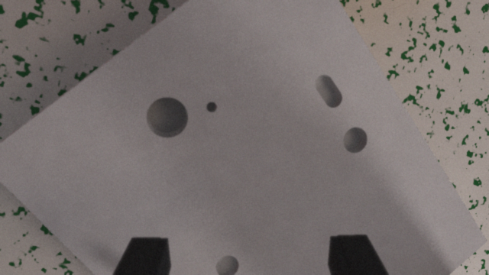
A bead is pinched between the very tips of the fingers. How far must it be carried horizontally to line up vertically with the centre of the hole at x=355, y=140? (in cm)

6.8

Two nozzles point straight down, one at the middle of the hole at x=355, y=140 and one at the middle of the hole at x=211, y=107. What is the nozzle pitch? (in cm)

7.0

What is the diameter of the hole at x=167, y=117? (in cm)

1.7

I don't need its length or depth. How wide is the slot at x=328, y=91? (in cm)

0.9

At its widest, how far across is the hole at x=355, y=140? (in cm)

1.2

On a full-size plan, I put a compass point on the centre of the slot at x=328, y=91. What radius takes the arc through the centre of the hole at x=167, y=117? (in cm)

7.3

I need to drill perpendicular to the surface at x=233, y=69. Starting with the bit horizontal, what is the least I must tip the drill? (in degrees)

90

